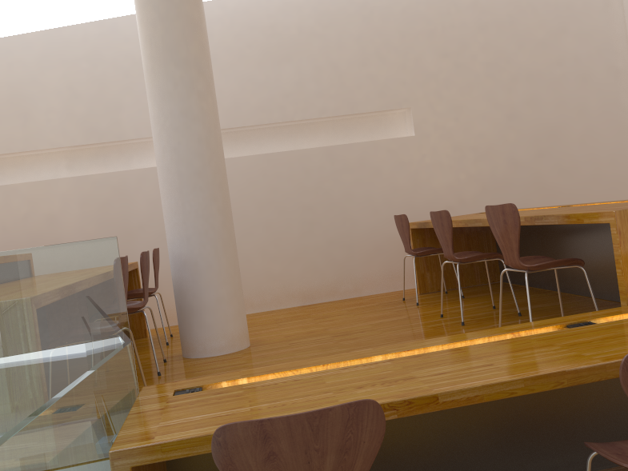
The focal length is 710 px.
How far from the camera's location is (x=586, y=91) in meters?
6.66

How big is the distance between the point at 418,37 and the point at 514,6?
0.98m

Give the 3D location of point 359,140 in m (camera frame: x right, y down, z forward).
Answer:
(0.43, -0.89, 6.61)

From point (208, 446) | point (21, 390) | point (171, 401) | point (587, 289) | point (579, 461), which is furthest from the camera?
point (587, 289)

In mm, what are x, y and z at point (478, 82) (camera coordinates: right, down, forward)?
(1524, -1420, 6524)

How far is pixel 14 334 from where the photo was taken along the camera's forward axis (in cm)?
247

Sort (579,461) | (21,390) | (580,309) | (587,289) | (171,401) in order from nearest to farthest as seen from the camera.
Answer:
(171,401) < (21,390) < (579,461) < (580,309) < (587,289)

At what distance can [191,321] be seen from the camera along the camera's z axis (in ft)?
14.3

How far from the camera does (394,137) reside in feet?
21.8

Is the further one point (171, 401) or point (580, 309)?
point (580, 309)

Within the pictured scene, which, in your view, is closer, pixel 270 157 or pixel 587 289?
pixel 587 289

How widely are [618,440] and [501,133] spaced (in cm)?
423

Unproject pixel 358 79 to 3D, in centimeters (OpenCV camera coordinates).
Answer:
(41, -141, 638)

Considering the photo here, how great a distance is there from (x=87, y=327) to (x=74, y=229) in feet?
12.4

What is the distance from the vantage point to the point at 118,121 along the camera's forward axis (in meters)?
6.11

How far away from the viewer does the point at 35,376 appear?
8.15ft

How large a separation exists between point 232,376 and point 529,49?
5.19 m

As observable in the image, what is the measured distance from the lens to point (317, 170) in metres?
6.33

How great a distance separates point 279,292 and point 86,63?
2574mm

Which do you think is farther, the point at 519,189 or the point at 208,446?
the point at 519,189

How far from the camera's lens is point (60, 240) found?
6054 mm

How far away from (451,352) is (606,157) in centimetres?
502

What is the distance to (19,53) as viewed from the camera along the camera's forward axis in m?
6.01
